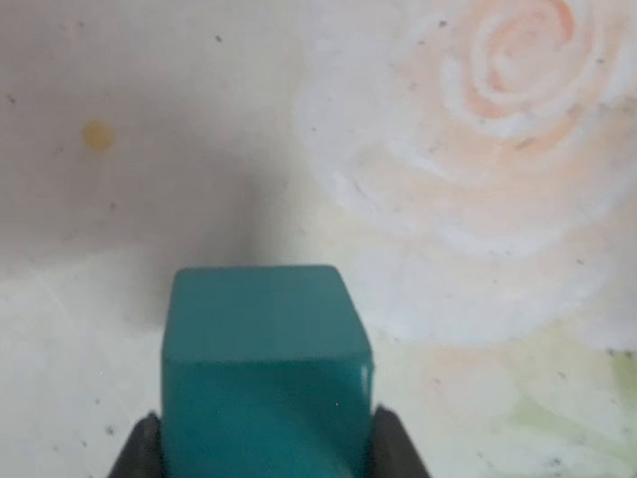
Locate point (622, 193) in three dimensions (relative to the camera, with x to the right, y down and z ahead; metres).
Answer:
(0.066, -0.011, 0.141)

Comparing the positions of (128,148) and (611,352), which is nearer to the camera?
(128,148)

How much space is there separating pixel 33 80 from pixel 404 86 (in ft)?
0.24

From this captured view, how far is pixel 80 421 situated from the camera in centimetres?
13.6

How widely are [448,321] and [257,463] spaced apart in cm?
6.7

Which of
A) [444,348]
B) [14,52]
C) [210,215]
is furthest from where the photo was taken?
[444,348]

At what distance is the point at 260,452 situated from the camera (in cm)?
9.0

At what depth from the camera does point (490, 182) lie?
13.4 centimetres

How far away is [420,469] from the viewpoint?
0.295 ft

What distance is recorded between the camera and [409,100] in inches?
4.84

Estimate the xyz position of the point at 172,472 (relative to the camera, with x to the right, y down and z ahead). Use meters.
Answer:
(-0.020, 0.029, 0.089)

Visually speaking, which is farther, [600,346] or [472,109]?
[600,346]

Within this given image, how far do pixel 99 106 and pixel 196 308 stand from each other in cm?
4.1

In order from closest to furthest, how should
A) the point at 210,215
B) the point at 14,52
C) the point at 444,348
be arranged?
the point at 14,52
the point at 210,215
the point at 444,348

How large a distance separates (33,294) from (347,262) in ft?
0.21

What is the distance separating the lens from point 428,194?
132 mm

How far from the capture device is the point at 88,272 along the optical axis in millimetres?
123

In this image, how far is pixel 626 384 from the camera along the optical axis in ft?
0.53

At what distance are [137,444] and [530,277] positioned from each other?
0.303ft

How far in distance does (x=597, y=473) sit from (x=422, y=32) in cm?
11.4

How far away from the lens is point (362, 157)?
0.413 feet

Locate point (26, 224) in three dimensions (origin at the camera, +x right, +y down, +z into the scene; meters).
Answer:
(-0.057, -0.003, 0.117)

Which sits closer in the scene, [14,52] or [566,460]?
[14,52]
